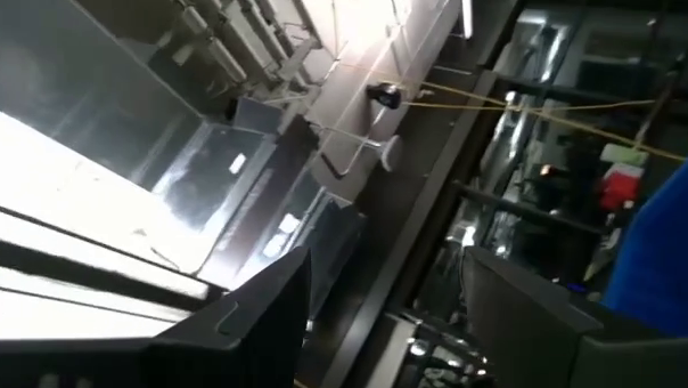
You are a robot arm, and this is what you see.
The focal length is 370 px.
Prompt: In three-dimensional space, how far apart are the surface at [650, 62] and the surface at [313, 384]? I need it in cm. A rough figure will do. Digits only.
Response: 485

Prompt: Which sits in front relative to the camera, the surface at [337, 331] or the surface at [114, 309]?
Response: surface at [114, 309]

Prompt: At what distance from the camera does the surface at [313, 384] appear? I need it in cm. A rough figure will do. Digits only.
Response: 366

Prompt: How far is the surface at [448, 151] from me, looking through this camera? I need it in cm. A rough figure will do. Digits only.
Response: 421

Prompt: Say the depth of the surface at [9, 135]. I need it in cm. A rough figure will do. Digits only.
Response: 173

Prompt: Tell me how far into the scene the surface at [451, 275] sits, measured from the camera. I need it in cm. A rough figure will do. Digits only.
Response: 402

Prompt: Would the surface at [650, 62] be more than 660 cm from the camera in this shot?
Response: no

